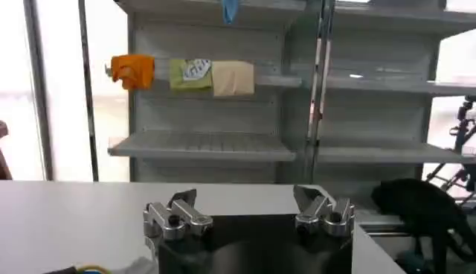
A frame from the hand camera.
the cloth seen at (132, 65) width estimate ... 18 cm.
